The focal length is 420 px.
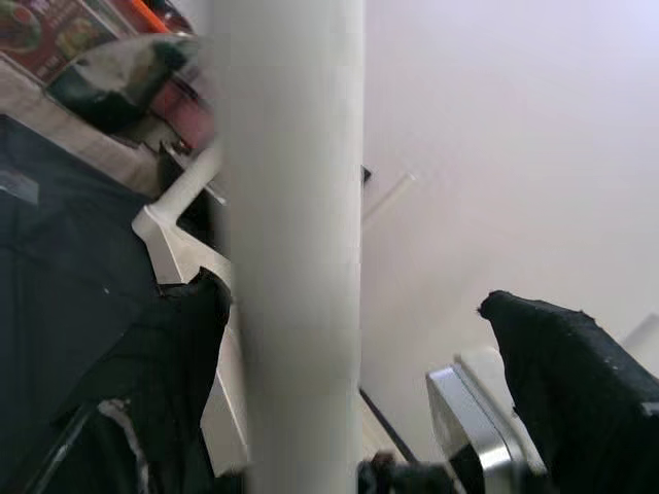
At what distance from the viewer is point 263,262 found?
0.085m

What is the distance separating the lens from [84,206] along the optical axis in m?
0.546

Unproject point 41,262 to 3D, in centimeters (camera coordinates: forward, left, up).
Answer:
(37.4, 26.0, -1.4)

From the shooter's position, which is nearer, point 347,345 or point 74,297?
point 347,345

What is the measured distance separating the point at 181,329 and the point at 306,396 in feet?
0.108

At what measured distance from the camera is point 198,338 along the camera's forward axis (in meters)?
0.078

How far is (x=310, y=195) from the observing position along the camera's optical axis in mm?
80

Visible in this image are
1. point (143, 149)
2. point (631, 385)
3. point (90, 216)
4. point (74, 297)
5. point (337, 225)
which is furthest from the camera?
point (143, 149)

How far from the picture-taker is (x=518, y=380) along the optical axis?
0.288 ft

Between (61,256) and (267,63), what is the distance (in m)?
0.423

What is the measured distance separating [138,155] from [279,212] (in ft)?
2.915

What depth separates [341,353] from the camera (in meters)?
0.090

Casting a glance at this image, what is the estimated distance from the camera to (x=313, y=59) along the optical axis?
72mm

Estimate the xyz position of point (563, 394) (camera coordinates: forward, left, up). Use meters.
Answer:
(0.072, -0.040, -0.025)

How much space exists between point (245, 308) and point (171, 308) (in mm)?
16

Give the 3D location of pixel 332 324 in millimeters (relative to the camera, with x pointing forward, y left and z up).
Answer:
(88, 0, -16)

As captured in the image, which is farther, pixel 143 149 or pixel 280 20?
pixel 143 149

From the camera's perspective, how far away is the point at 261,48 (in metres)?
0.071

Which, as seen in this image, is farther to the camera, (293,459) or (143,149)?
(143,149)

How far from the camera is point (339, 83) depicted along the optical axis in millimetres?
75

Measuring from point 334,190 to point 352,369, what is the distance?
0.041 meters

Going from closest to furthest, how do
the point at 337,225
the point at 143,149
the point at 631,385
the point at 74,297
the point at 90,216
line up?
the point at 631,385
the point at 337,225
the point at 74,297
the point at 90,216
the point at 143,149

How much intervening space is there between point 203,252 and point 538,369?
1.960 ft
